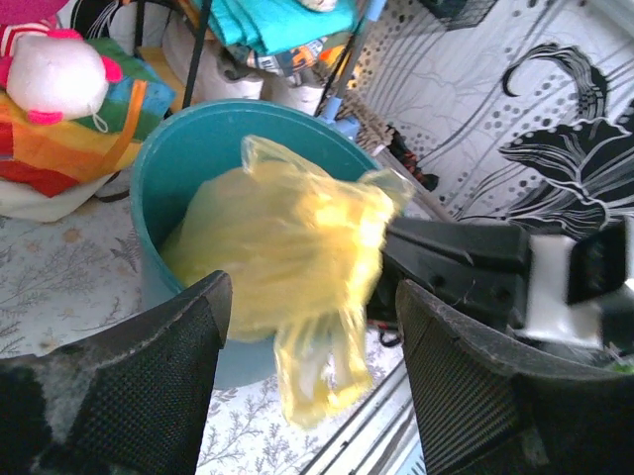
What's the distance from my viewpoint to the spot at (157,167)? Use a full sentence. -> The distance from the camera to the spot at (157,167) is 32.3cm.
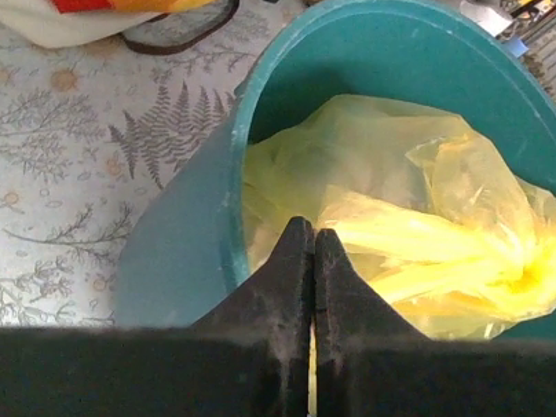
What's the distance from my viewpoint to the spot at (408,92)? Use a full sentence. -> The distance from the camera to the spot at (408,92) is 32.1cm.
